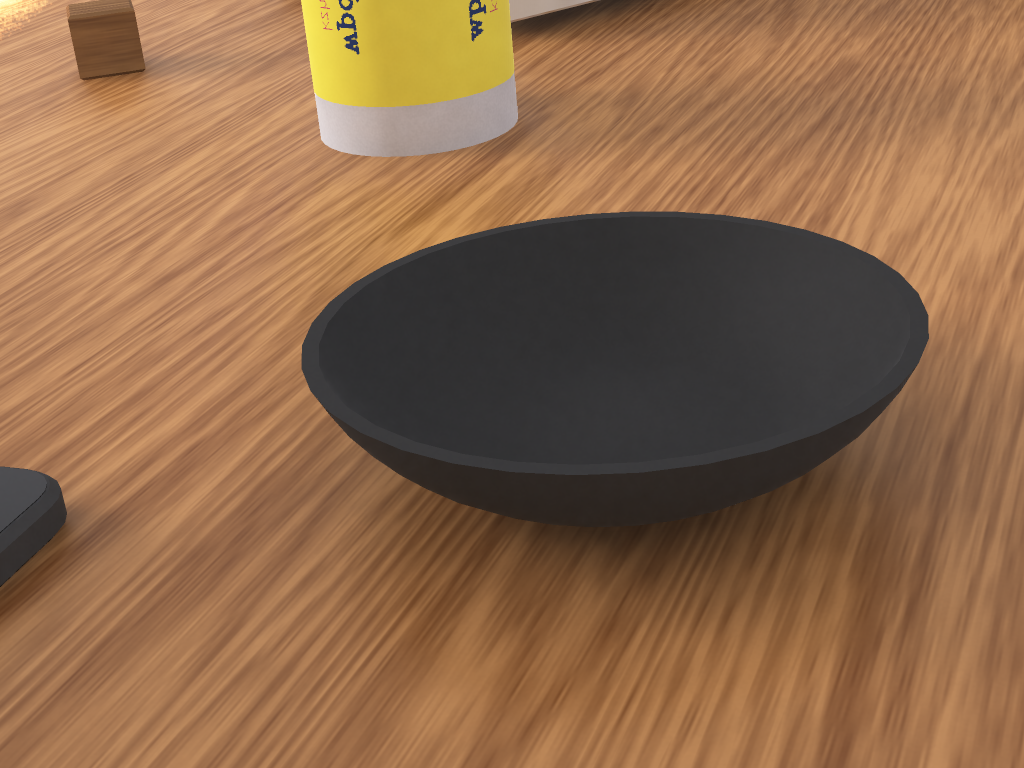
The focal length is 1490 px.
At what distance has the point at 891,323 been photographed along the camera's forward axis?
25.8cm

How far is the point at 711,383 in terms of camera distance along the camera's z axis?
0.281 m

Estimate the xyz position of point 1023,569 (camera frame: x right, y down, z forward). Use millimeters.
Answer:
(78, 28, 226)

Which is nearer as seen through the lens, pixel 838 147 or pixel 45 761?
pixel 45 761

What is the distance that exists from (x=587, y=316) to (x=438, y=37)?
6.03 inches

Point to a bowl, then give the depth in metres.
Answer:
(616,363), 0.292 metres

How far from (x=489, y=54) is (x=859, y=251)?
187 mm

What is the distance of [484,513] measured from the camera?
253 millimetres

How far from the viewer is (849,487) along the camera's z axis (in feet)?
0.824

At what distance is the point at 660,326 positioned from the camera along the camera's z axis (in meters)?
0.297

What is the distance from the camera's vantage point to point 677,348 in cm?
29.3

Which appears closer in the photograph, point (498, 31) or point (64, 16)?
point (498, 31)

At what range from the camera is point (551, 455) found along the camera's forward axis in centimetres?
26.1

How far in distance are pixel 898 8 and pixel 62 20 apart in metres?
0.356

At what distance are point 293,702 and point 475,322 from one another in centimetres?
10.4

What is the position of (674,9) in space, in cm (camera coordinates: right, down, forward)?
(6.3, -14.5, 57.7)

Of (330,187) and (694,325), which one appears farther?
(330,187)

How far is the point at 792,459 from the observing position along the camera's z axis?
22.0 cm
